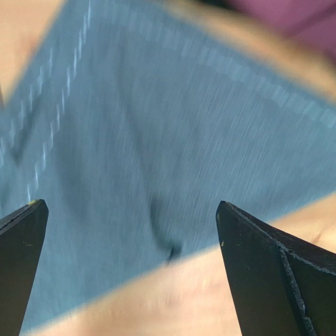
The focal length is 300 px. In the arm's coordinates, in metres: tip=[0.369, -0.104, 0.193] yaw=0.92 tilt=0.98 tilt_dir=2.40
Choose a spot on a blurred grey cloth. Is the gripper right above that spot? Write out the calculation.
Blurred grey cloth: pixel (145, 154)
Spot straight below the gripper: (110, 204)
Offset right in the image ≈ 0.038 m
Offset up in the image ≈ 0.055 m
Image right, in the arm's axes = (cos(yaw), sin(yaw)) = (cos(0.92), sin(0.92)) = (0.606, 0.796)
Image up, in the arm's axes = (-sin(yaw), cos(yaw)) = (-0.796, 0.606)
Move = offset right · image right + offset up · image up = 0.038 · (0.606, 0.796) + 0.055 · (-0.796, 0.606) = (-0.021, 0.064) m
Target = tip + move = (0.369, -0.104) + (-0.021, 0.064) = (0.348, -0.040) m
Length of the move = √((-0.021)² + 0.064²) = 0.067 m
Lined up (within 0.02 m)? 0.067 ≥ 0.02, so no
